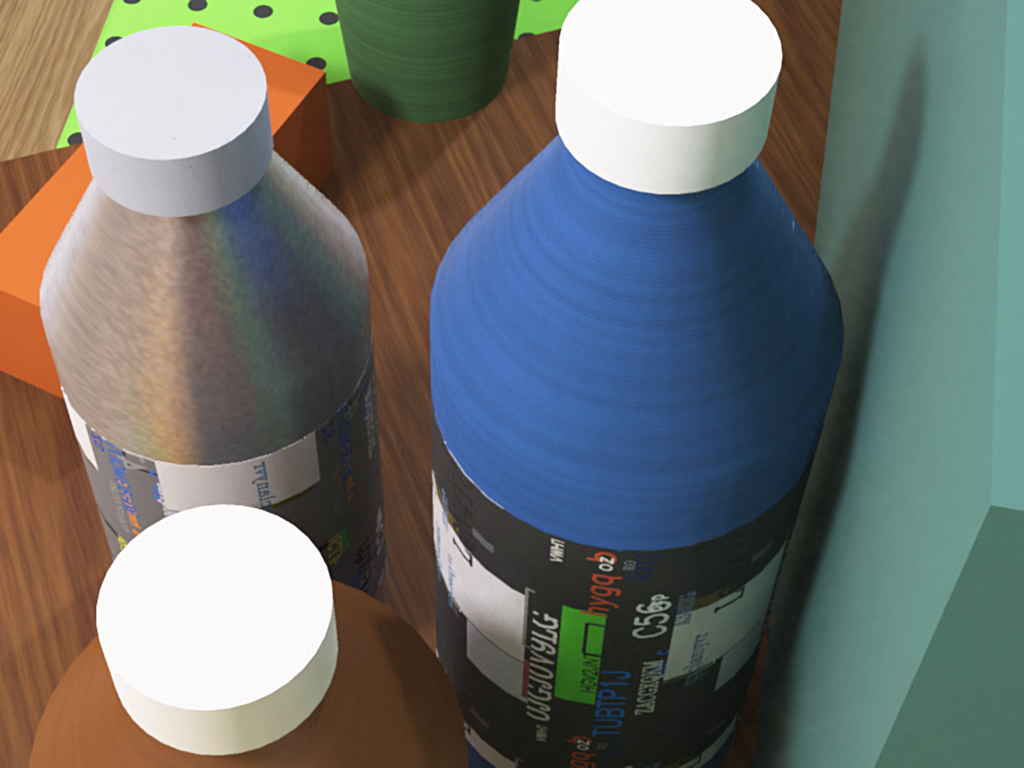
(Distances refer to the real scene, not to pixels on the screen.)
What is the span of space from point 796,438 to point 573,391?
0.123ft

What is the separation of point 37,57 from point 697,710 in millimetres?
1383

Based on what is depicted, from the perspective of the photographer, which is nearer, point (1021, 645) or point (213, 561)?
point (1021, 645)

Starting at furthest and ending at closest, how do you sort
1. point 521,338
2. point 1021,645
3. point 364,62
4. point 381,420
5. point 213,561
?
1. point 364,62
2. point 381,420
3. point 521,338
4. point 213,561
5. point 1021,645

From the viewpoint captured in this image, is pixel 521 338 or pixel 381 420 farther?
pixel 381 420

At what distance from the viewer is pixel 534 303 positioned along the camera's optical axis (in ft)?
0.852

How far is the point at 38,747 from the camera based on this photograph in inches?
10.29

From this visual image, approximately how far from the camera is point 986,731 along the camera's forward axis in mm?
190

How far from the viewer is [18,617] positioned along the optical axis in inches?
15.60

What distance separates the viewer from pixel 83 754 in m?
0.246

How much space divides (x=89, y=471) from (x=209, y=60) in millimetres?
94

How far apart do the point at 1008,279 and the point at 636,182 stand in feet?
0.247

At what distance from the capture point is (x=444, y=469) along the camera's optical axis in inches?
11.73

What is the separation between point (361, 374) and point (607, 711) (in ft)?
0.252

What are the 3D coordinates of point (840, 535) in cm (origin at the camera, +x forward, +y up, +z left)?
(28.0, -2.4, -5.2)

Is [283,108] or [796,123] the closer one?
[283,108]

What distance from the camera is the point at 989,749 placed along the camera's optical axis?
0.193m

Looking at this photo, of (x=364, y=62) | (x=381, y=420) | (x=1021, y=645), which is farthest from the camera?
(x=364, y=62)

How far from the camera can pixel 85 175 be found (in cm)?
42.8

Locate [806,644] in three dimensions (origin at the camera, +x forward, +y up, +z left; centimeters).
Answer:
(30.6, -4.5, -5.1)

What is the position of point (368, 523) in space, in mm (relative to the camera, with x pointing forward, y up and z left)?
(360, -28, 29)

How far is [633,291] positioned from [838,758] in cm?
7.0

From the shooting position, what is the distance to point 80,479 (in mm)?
419
